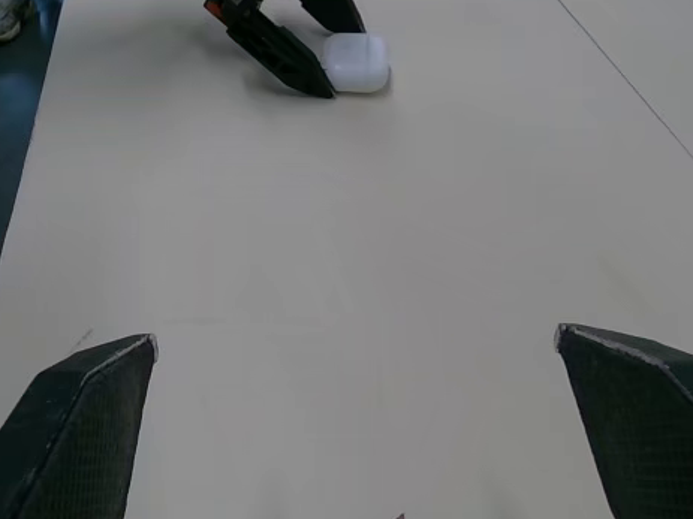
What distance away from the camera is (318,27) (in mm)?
395

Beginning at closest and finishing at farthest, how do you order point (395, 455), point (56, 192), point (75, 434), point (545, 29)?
point (75, 434), point (395, 455), point (56, 192), point (545, 29)

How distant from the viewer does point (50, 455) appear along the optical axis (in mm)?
60

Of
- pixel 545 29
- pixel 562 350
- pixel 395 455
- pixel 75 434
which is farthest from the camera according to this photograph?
pixel 545 29

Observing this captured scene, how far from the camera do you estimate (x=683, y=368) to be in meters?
0.075

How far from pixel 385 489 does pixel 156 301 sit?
0.436 feet

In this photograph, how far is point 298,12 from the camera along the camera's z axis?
40.4 cm

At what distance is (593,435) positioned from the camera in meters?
0.094

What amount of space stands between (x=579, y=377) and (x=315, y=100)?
11.86 inches

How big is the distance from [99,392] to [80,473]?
11mm

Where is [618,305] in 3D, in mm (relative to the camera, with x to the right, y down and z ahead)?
(125, 22, 276)

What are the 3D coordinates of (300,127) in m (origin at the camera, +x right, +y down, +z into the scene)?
(-0.028, -0.078, 0.354)

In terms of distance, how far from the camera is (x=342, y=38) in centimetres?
36.3

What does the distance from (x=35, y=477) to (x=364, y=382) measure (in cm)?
19.2

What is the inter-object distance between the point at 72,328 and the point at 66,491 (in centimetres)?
21.4

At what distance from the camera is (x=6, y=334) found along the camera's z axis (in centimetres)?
25.3

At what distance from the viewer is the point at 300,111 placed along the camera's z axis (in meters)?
0.363

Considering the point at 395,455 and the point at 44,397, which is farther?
the point at 395,455

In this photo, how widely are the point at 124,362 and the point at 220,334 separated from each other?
0.172 m

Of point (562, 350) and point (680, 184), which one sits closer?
point (562, 350)

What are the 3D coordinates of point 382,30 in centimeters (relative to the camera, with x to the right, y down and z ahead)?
(2.4, -15.9, 41.9)

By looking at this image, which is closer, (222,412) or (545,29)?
(222,412)

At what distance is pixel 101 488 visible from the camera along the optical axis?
0.073 m
